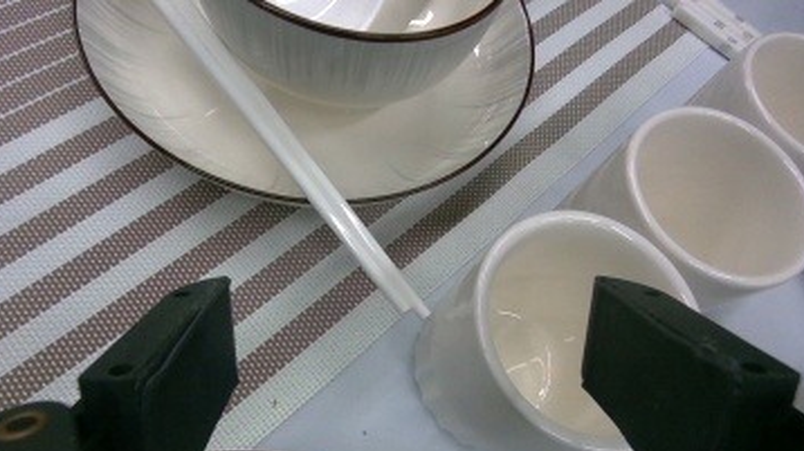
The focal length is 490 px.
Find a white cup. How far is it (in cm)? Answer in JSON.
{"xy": [699, 185], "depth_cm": 17.5}
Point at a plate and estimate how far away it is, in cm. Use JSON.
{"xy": [391, 151], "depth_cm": 20.4}
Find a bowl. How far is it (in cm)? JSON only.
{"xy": [353, 52], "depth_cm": 14.2}
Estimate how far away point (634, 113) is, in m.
0.249
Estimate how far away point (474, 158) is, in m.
0.181
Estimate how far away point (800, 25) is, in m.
0.302
